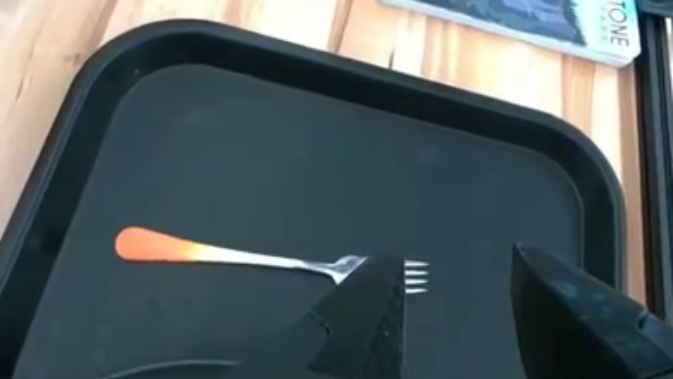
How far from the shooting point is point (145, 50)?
1.163 ft

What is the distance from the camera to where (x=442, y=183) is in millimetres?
371

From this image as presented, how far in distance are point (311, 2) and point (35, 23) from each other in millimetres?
174

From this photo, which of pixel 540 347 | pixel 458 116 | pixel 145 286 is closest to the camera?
pixel 540 347

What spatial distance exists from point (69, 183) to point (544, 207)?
0.296 meters

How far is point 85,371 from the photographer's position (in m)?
0.308

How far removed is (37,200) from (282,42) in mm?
165

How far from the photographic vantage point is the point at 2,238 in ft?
1.008

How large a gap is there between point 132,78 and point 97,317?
0.142 metres

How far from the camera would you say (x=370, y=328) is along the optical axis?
0.229 feet

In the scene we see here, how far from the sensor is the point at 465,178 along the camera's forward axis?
37.5 centimetres

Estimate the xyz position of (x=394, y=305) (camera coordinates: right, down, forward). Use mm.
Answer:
(8, 17, 80)

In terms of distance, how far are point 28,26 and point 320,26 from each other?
0.181 meters

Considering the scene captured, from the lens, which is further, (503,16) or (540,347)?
(503,16)

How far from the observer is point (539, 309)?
0.278 ft

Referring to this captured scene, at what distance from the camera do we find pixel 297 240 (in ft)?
1.131

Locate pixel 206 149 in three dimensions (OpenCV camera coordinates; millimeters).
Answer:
(-78, -25, 356)

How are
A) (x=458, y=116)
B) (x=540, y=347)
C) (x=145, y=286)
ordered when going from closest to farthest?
(x=540, y=347), (x=145, y=286), (x=458, y=116)

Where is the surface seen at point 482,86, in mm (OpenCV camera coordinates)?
(109, -76, 402)

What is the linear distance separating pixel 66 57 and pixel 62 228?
4.32 inches

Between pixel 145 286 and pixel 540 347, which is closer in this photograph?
pixel 540 347

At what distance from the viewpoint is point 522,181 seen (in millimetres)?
380

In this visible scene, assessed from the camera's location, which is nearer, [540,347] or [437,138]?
[540,347]
